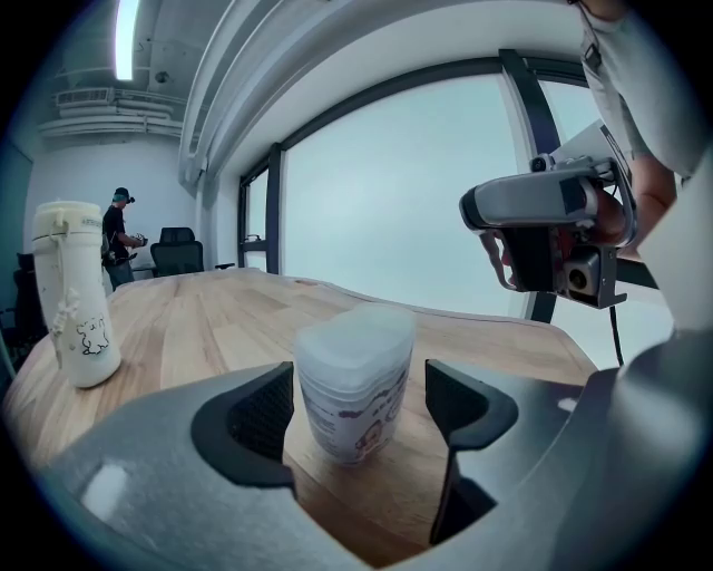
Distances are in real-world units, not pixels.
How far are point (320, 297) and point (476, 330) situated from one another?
34.0 centimetres

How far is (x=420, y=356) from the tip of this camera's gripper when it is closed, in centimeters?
10.4

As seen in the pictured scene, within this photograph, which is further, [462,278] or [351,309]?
[462,278]

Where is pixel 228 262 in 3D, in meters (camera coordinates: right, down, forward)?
(-1.587, -0.211, 1.744)

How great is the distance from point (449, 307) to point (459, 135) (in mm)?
742

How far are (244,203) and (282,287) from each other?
192.5 centimetres

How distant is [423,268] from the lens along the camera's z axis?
0.705 meters

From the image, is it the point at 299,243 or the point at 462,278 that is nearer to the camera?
the point at 462,278

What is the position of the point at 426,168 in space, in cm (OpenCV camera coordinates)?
(29.1, -48.5, 62.8)

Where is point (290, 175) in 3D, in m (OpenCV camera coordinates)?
(-0.559, -0.845, 1.177)

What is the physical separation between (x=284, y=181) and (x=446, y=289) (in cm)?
143.5

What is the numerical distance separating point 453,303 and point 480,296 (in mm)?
113

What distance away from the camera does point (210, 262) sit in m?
1.976

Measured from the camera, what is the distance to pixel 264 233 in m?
1.512

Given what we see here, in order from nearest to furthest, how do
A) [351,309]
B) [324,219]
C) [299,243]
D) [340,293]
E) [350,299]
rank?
[351,309] < [350,299] < [340,293] < [324,219] < [299,243]

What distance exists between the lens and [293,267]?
1.267 meters

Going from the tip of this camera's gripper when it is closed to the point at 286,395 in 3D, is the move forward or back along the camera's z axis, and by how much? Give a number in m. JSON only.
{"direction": "back", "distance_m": 0.040}

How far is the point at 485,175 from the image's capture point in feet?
1.638

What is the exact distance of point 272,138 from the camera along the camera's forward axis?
104.6 centimetres

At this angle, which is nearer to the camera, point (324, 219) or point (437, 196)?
point (437, 196)

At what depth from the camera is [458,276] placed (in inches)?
24.56

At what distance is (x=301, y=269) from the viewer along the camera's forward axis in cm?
121.0

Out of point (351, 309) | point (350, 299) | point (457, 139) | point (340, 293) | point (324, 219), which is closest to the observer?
point (351, 309)

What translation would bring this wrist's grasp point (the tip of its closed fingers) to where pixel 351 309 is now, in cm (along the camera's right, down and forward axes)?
(-2.4, 0.6, 22.5)

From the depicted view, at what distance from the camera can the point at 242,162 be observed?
4.300 feet

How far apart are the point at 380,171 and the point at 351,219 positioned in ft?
0.960

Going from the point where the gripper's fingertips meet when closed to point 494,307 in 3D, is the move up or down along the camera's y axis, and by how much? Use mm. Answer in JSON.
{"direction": "down", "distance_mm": 54}
